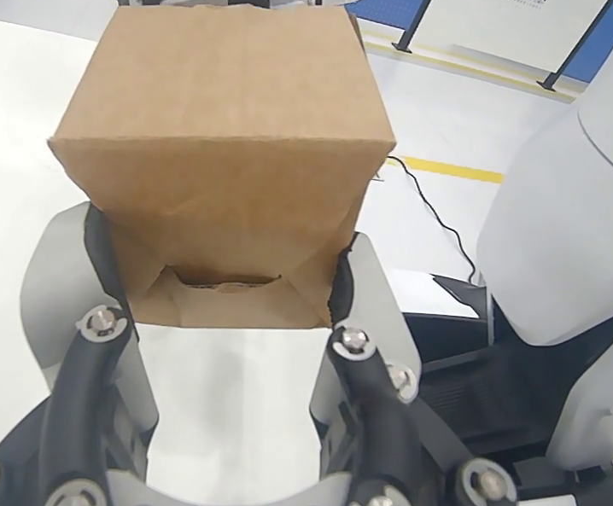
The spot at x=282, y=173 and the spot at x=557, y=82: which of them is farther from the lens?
the spot at x=557, y=82
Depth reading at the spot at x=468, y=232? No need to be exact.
1782 mm
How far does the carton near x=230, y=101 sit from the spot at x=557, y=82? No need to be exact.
4627 mm
